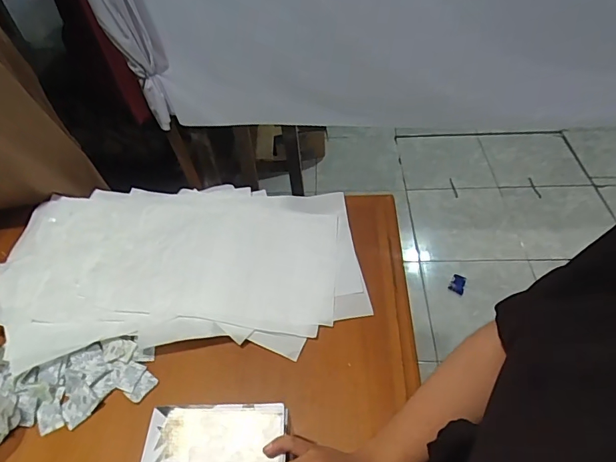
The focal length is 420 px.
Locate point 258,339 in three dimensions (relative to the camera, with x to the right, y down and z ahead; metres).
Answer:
(-0.071, 0.155, 0.605)

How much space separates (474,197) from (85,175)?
1456 mm

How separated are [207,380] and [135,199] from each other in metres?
0.36

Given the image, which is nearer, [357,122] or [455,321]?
[357,122]

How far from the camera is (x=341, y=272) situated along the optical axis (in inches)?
26.50

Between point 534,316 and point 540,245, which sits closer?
point 534,316

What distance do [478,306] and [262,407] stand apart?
1.19 metres

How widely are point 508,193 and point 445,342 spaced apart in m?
0.73

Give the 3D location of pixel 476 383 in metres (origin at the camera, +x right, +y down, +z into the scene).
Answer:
(0.163, 0.148, 0.411)

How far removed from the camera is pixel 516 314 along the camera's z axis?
30.2 centimetres

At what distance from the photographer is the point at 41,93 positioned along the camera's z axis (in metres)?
0.84

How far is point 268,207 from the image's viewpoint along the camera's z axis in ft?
2.44

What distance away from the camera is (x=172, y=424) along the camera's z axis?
0.44 metres

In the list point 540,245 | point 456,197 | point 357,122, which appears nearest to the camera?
point 357,122

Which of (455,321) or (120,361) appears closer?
(120,361)

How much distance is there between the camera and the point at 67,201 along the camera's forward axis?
0.77 meters

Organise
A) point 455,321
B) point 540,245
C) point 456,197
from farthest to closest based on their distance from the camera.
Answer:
1. point 456,197
2. point 540,245
3. point 455,321

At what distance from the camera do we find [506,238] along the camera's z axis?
160.4 centimetres

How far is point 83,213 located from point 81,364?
0.923 feet

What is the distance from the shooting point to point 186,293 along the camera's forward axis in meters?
0.64

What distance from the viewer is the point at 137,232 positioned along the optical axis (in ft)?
2.38

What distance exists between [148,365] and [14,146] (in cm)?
40.3

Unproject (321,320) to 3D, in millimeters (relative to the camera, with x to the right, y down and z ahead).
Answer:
(19, 131, 616)
